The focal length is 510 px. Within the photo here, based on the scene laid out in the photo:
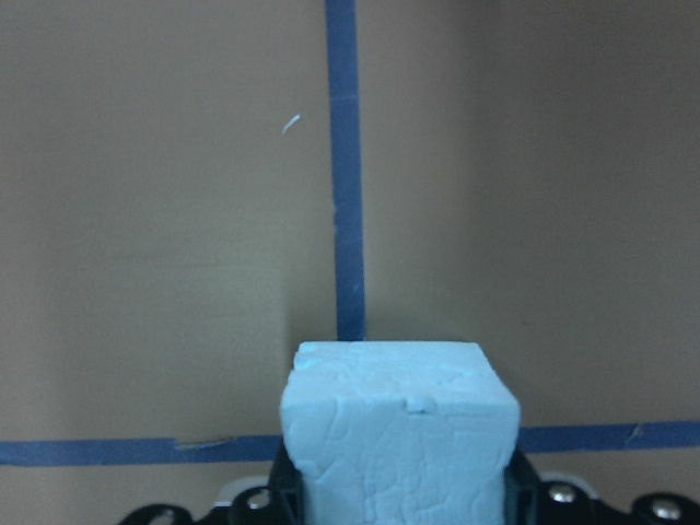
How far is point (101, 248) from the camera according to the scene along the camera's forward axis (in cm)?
17.4

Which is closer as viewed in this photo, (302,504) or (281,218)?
(302,504)

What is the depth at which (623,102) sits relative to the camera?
167 mm

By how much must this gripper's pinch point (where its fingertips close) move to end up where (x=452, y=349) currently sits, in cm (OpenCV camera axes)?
(2.0, -3.0, 0.6)

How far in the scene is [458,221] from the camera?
17.2 cm

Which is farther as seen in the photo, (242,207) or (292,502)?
(242,207)

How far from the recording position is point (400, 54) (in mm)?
166

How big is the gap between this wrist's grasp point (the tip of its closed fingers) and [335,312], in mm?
48

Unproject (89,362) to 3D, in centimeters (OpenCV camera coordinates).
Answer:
(-9.3, 3.5, 17.9)

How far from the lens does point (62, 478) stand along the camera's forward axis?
184 millimetres

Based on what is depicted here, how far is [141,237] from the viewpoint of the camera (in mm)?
174

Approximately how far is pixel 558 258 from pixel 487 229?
27 millimetres

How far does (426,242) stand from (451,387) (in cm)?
5.8

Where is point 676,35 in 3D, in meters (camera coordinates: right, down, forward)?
(0.106, -0.075, 0.165)

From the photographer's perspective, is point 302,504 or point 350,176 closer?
point 302,504

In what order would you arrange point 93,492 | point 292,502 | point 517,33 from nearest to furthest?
point 292,502, point 517,33, point 93,492

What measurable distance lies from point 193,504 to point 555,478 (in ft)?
0.43

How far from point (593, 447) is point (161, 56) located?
0.659 feet

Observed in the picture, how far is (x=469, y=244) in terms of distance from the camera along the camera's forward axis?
17.3cm

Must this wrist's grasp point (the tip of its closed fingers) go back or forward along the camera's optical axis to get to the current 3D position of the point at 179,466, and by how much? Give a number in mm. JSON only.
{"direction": "forward", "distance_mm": 23}

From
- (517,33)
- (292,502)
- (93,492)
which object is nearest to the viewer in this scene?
(292,502)

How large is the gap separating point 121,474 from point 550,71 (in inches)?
8.06

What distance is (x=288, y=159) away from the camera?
170 millimetres

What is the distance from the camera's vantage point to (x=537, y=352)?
0.582ft

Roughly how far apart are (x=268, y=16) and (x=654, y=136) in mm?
133

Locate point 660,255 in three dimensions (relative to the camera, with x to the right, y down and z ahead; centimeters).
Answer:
(10.5, -0.3, 17.3)

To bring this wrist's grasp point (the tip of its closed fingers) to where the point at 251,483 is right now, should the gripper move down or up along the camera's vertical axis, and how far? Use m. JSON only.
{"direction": "down", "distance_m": 0.022}
